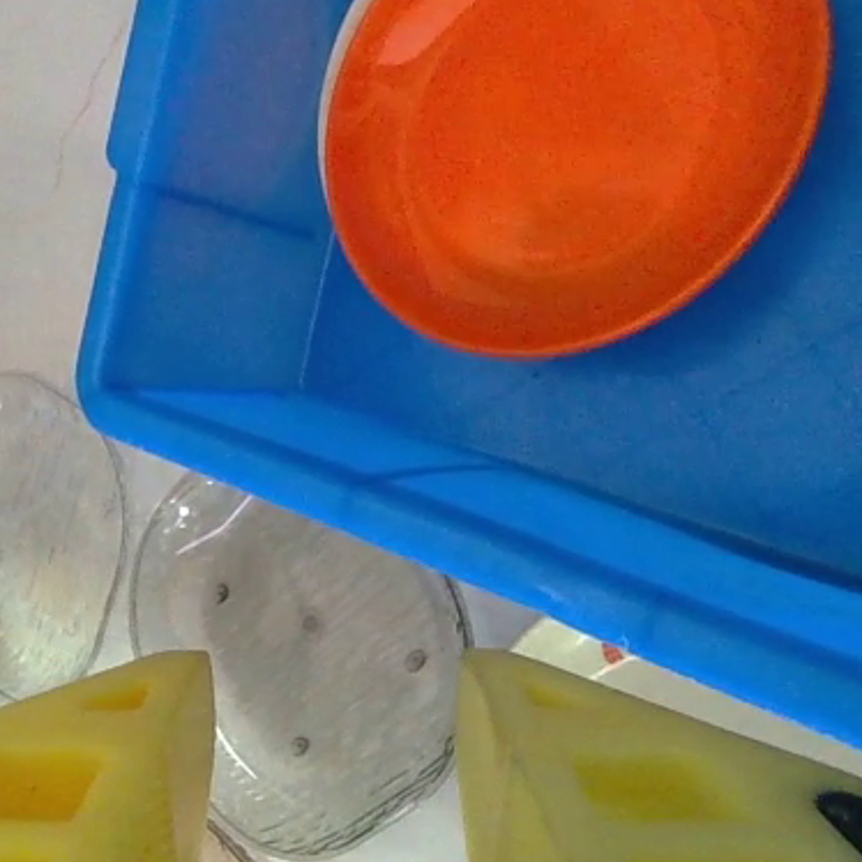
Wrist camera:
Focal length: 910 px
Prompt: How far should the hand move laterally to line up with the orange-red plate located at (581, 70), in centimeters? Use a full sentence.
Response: Taken left-right from the claw, the orange-red plate located at (581, 70) is located 7.3 centimeters right.

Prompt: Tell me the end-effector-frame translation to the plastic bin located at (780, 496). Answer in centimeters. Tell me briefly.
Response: You'd move 12.0 centimeters right, 6.7 centimeters down and 13.3 centimeters forward.

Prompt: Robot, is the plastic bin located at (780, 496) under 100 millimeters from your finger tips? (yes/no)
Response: no

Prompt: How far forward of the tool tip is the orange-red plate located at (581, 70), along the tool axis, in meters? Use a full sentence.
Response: The fingertips would draw even with the orange-red plate located at (581, 70) after a forward move of 0.211 meters.

